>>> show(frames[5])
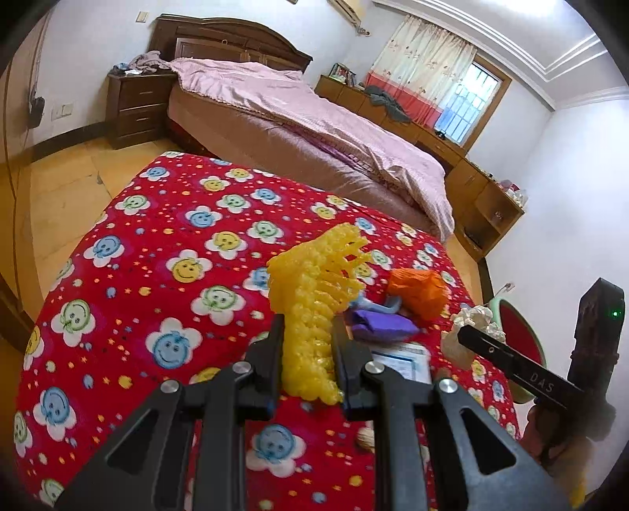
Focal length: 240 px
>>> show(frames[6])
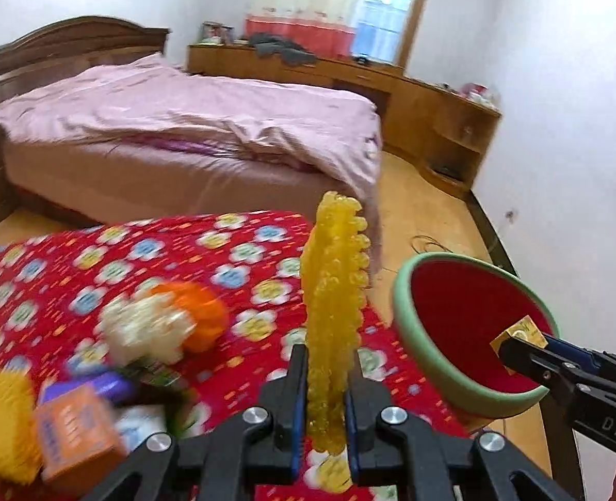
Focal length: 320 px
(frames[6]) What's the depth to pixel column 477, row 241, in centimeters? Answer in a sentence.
It's about 185.1 cm away.

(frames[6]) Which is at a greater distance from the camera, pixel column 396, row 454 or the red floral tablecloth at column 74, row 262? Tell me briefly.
the red floral tablecloth at column 74, row 262

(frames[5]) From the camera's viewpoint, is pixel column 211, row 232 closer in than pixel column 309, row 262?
Nope.

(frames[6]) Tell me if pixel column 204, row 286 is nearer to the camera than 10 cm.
Nope.

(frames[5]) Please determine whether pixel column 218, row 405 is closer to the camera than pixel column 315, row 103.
Yep.

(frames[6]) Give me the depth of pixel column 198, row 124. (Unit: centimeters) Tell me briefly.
About 95.8 cm from the camera.

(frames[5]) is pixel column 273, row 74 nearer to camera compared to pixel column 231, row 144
Nope.

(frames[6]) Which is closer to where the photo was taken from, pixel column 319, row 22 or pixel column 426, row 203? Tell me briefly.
Should be pixel column 426, row 203.

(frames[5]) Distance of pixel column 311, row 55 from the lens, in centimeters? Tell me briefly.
234.3 cm or so.

